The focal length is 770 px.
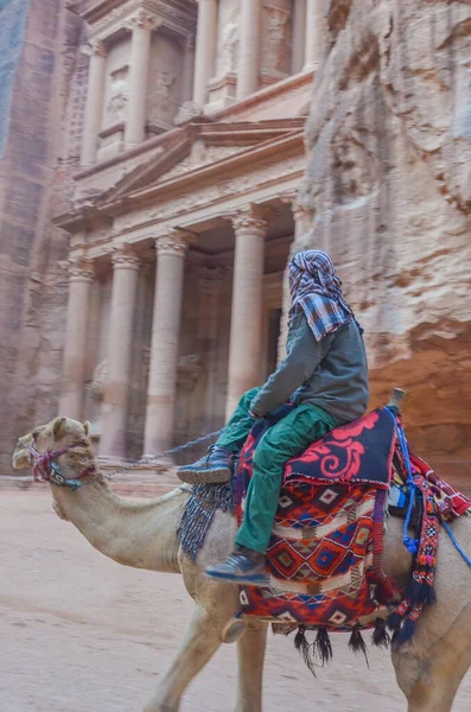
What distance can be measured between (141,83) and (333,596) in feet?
98.4

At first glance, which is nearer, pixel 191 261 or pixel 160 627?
pixel 160 627

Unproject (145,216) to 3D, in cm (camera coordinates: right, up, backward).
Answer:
(-312, 482, -2659)

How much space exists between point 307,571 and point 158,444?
2149 centimetres

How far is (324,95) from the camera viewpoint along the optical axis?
28.1 feet

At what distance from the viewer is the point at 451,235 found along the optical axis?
655 cm

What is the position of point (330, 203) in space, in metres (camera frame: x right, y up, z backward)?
(0.96, 1.54, -7.76)

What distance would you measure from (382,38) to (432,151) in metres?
1.46

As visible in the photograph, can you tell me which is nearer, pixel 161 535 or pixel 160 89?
pixel 161 535

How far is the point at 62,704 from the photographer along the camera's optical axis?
473 cm

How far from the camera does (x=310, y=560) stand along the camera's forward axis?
149 inches

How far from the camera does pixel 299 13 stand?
28094 millimetres

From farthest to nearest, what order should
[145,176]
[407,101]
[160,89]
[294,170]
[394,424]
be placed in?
[160,89], [145,176], [294,170], [407,101], [394,424]

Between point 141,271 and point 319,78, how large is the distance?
19.9 metres

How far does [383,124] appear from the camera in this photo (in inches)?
293

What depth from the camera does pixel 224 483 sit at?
4148mm

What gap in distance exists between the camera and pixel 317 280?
13.9 ft

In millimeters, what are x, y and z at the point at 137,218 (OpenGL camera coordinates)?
(-3454, 4807, -26969)

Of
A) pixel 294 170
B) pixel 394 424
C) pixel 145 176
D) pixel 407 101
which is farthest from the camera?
pixel 145 176

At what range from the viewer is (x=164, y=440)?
25.1 m

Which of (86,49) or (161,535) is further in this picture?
(86,49)

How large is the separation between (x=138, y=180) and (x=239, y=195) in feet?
15.2

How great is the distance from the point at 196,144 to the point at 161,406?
859 cm
